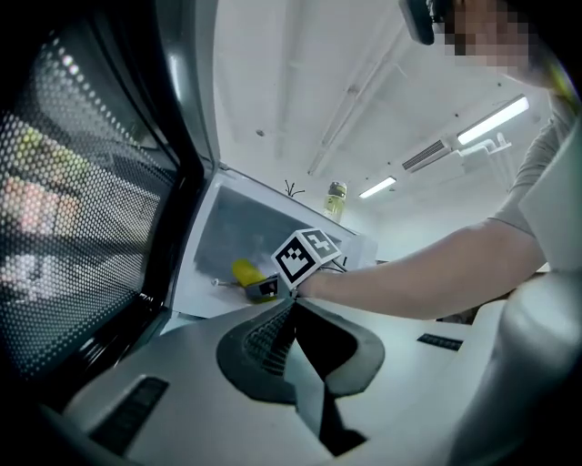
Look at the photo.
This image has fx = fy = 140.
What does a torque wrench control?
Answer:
How tightly a fastener is turned
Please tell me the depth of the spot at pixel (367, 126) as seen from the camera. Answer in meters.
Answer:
approximately 2.01 metres
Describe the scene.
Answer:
A wide-angle view shows a person reaching across a bright room with a white ceiling and strip lights. Near their hand is a cube with black-and-white square markers, with a rounded yellow object beside it. A dark-framed panel with a perforated mesh fills the left side.
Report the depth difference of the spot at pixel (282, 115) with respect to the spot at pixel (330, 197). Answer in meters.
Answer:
approximately 2.06 metres
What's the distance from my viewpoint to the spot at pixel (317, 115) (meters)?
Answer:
approximately 2.26 metres
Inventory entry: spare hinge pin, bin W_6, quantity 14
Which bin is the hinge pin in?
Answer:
The hinge pin is in bin W_6.
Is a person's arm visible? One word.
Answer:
Yes
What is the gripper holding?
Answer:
The gripper doesn't appear to be holding anything.
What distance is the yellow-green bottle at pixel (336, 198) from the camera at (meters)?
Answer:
approximately 0.42 metres
